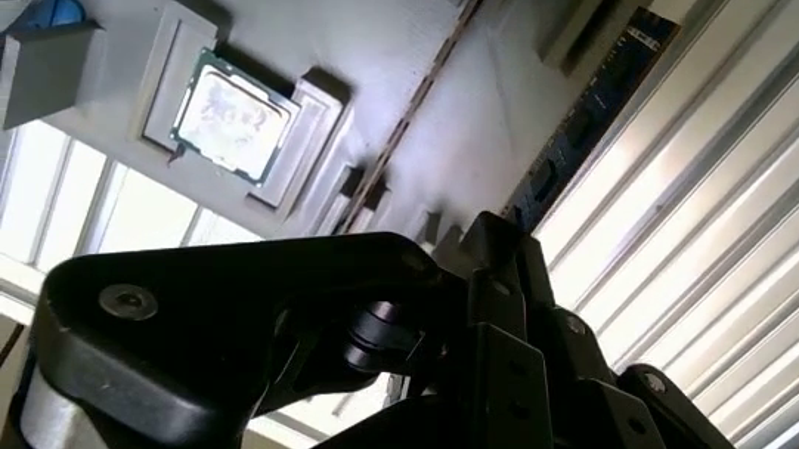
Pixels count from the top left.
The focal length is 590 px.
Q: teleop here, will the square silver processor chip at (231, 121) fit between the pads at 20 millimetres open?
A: nope
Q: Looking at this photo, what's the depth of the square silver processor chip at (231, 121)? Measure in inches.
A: 8.3 inches
